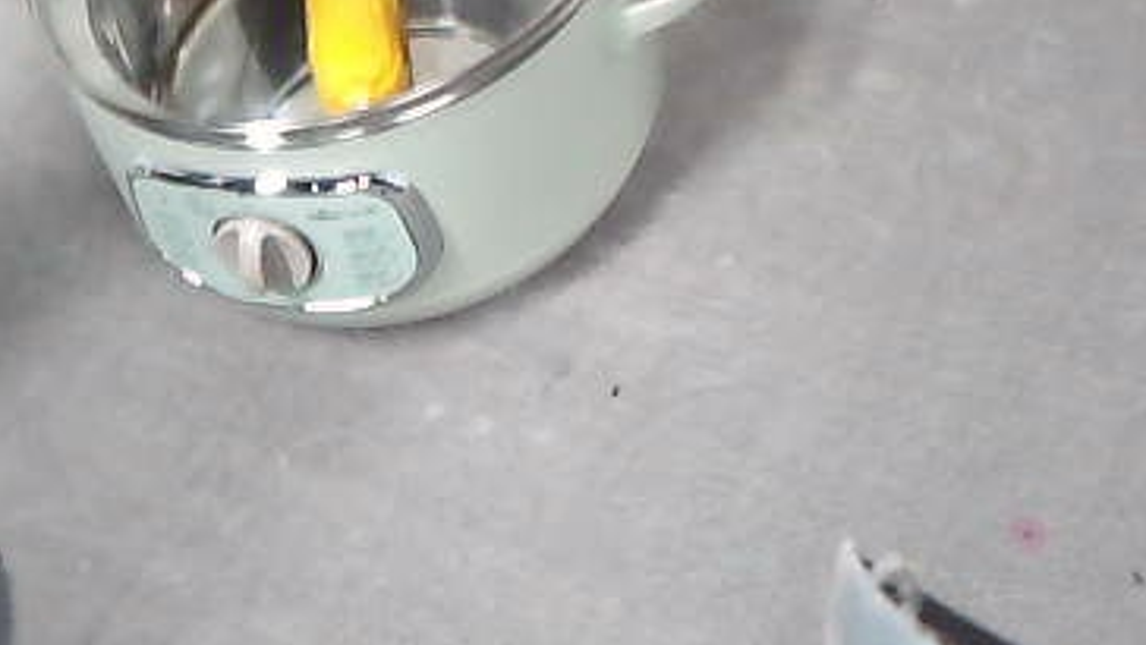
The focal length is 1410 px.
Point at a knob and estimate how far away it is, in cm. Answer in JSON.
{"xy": [269, 256], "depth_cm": 52.3}
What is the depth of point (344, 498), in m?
0.562
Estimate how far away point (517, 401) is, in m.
0.570
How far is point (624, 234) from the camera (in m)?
0.605
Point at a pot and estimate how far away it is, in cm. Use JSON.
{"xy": [407, 209], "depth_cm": 50.8}
